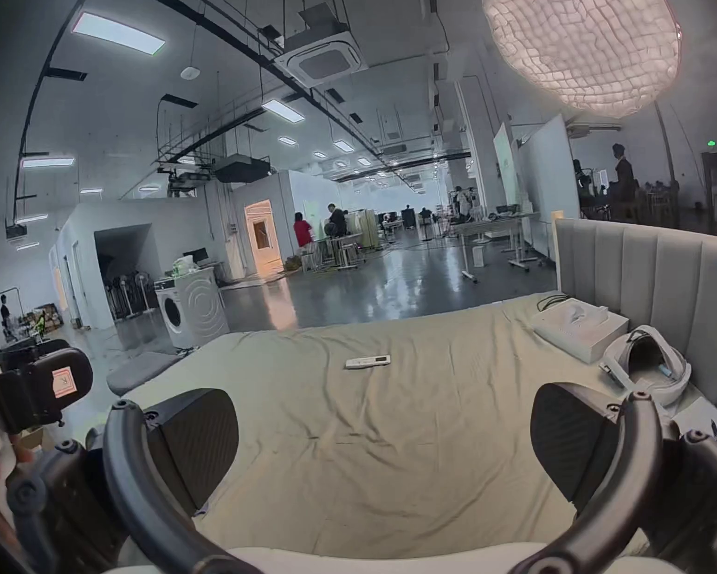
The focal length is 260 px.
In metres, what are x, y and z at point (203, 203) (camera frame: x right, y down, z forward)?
(-5.125, -2.606, 7.449)

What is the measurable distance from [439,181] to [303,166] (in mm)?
4166

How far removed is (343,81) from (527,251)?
6244mm

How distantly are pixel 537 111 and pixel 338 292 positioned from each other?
6.659 meters

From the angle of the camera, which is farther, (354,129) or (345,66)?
(354,129)

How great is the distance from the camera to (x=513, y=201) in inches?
142.12

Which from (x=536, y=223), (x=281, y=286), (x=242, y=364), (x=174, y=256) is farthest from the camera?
(x=174, y=256)

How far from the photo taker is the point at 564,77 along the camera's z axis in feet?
2.063

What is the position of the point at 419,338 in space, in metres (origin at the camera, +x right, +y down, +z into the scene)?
(0.240, 0.206, 1.019)

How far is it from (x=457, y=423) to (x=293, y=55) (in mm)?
3859

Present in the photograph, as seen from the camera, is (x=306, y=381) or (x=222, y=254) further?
(x=222, y=254)

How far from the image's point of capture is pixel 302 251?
7092 mm

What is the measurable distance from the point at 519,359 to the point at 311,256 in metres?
6.610

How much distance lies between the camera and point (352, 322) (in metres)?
2.813

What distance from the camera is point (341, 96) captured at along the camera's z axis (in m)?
6.282

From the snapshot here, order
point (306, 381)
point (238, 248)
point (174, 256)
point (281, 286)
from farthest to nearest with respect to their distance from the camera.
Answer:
1. point (238, 248)
2. point (174, 256)
3. point (281, 286)
4. point (306, 381)

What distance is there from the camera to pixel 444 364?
0.790 metres

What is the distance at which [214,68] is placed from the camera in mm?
3815

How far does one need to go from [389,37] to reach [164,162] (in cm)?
635.3

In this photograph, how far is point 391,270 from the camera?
493.6 cm

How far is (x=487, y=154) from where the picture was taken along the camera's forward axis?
503.2cm

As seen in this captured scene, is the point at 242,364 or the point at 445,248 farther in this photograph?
the point at 445,248

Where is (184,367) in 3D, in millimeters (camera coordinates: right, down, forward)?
(-882, 421, 1132)
